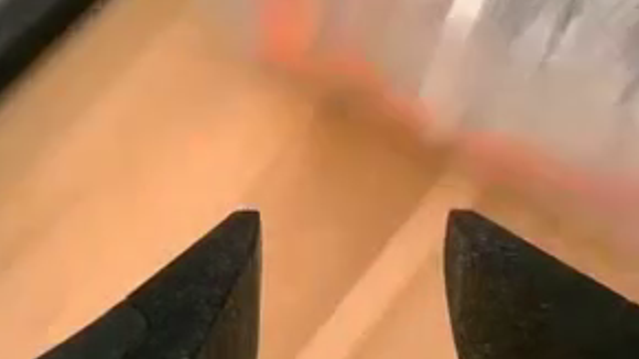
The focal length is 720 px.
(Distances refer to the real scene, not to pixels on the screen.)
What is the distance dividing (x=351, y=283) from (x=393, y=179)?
0.117 ft

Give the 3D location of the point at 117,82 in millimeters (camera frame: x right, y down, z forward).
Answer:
(-74, -36, 256)

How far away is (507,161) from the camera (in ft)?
0.739

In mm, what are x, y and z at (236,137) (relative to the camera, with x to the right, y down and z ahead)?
(-28, -15, 242)

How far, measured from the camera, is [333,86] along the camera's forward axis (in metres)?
0.245

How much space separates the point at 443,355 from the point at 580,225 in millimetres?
56

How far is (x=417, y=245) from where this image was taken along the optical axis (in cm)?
22.0

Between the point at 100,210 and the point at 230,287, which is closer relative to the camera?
the point at 230,287

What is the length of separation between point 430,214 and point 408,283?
0.022 metres

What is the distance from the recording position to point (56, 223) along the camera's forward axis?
0.238m

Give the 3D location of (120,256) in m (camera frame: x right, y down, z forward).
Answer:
(-0.065, 0.024, 0.230)

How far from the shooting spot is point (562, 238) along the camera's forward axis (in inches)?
8.49

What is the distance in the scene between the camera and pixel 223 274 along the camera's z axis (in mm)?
83

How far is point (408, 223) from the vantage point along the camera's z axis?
0.223 meters

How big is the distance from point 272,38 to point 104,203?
0.268ft

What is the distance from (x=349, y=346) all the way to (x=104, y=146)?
108mm

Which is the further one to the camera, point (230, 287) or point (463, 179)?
point (463, 179)

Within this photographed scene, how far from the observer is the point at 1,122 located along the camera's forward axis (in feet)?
0.839

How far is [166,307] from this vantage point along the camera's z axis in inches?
2.91
